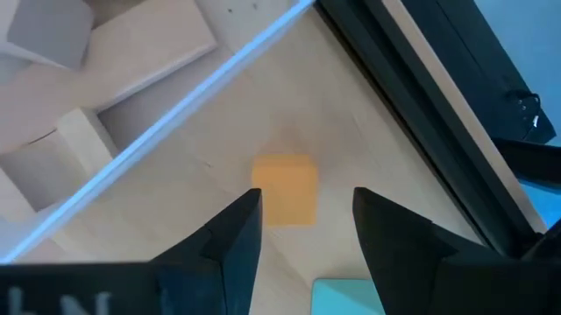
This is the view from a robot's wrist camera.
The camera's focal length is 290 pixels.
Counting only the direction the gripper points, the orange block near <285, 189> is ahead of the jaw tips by 1 inch.
